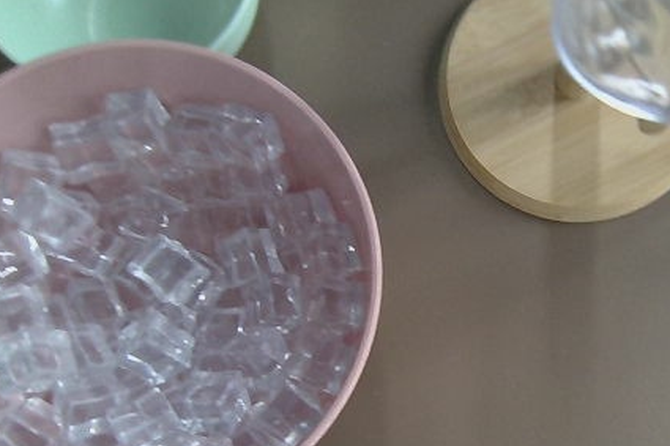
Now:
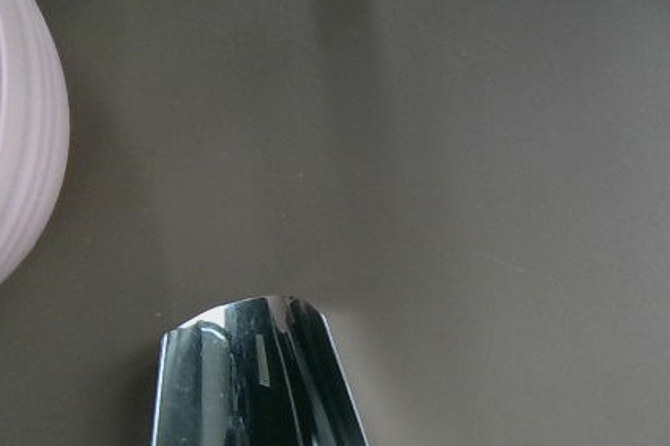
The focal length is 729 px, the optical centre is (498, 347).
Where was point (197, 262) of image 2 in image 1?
[425, 445]
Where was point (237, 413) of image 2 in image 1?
out of view
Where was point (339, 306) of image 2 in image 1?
out of view
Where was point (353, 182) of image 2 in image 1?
[563, 403]
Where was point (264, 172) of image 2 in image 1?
[493, 383]
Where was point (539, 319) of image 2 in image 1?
out of view
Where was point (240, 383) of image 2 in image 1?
out of view
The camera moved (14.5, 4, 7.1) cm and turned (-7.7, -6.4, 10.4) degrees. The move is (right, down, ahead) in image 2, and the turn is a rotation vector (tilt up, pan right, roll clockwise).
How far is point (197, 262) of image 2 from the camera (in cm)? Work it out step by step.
Match in image 1: (425, 445)
Lens distortion: small
Without the rotation = (425, 445) rotated by (7.7, 6.4, -10.4) degrees = (516, 351)
Disparity in x = 516 - 197 = 319 px
Pixels from centre = 516 - 498 = 18 px
Depth = (focal length · move right - pixels from centre · move ahead) / disparity = (729 · 14.5 - 18 · 7.1) / 319 = (10570.5 - 127.8) / 319 = 10442.7 / 319 = 32.7 cm
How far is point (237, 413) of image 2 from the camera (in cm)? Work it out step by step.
Match in image 1: out of view, so can't triangulate
Depth by eye ≈ 31.5 cm
